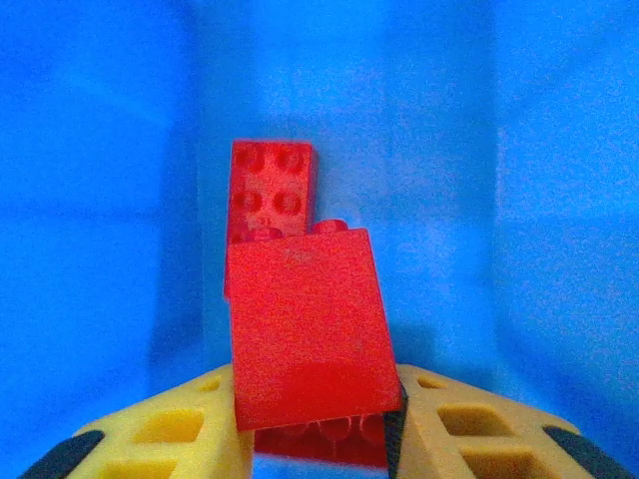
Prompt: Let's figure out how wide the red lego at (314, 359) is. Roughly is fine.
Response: 3 cm

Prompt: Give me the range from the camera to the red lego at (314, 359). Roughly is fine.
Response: 8 cm

